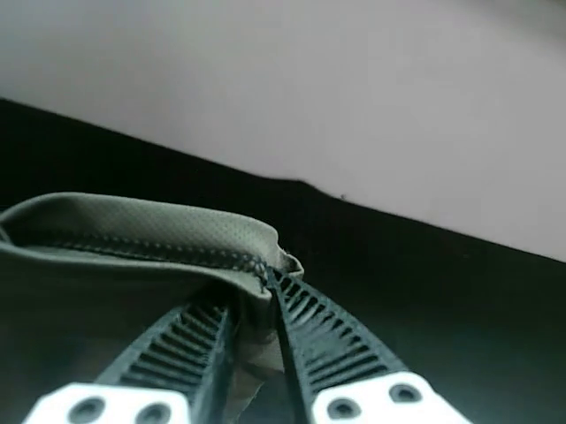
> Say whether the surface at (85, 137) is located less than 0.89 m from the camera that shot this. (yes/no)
yes
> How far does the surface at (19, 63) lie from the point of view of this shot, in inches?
Somewhere near 15.0 in.
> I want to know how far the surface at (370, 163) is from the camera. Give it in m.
Depth: 0.441 m.
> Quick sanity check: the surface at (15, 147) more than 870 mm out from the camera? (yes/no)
no
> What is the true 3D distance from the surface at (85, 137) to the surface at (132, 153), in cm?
4.6 cm or so.
